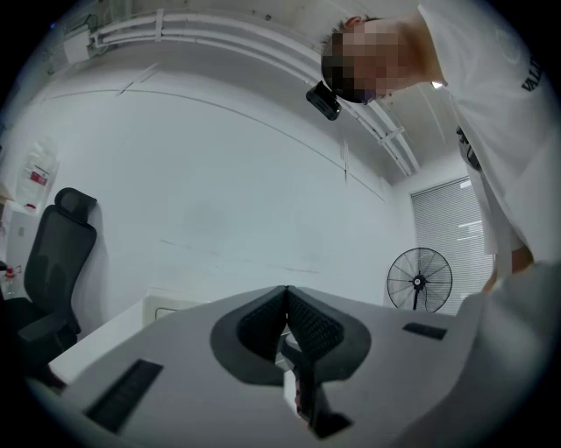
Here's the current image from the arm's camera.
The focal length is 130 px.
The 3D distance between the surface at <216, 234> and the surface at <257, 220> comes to 24.7 centimeters.
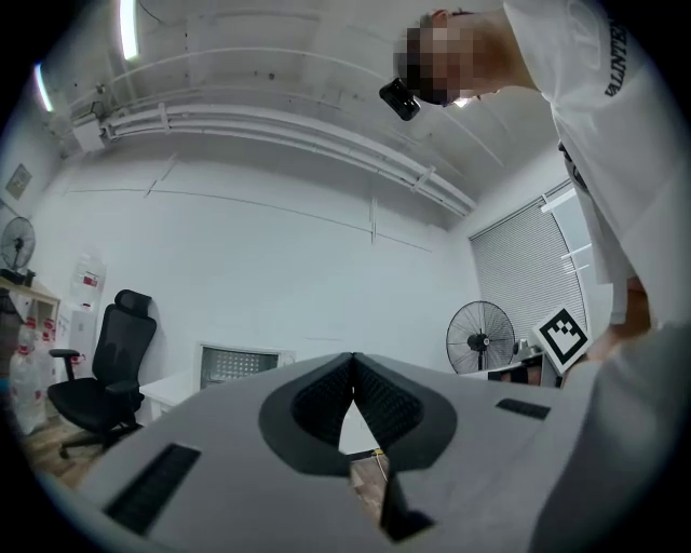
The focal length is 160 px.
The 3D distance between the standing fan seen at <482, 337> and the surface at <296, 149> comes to 285.1 centimeters.
